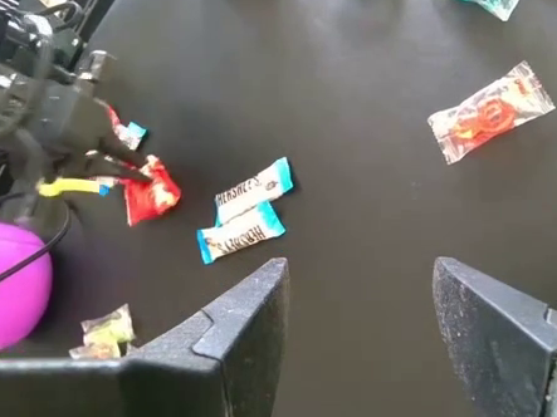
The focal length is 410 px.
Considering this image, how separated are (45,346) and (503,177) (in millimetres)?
551

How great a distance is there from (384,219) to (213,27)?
29.9cm

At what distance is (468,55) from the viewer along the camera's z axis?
0.30 m

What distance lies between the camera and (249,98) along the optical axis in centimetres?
41.4

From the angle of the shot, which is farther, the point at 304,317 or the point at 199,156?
the point at 199,156

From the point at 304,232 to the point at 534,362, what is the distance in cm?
29.7

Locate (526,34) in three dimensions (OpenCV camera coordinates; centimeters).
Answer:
(18.1, -12.8, 27.5)

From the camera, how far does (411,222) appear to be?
0.995 feet

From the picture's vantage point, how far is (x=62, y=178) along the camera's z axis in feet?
1.31

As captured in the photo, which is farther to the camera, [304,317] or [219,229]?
[219,229]

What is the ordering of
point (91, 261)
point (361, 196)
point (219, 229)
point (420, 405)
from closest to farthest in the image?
point (420, 405) → point (361, 196) → point (219, 229) → point (91, 261)

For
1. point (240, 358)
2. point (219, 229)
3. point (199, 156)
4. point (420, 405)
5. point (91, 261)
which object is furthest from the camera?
point (91, 261)

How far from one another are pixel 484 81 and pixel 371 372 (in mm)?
236

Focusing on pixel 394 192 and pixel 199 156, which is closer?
pixel 394 192

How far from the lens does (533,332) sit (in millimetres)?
61

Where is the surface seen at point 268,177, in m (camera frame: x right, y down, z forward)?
(-0.008, -0.028, 0.380)

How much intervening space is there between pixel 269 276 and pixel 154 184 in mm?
385

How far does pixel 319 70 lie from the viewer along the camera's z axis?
0.37m

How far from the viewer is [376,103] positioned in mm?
335

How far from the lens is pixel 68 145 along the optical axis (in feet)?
1.17

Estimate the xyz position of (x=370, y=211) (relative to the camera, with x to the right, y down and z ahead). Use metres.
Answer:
(0.075, 0.003, 0.324)

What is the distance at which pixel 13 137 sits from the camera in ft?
1.13

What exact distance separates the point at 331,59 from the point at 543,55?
0.572 ft
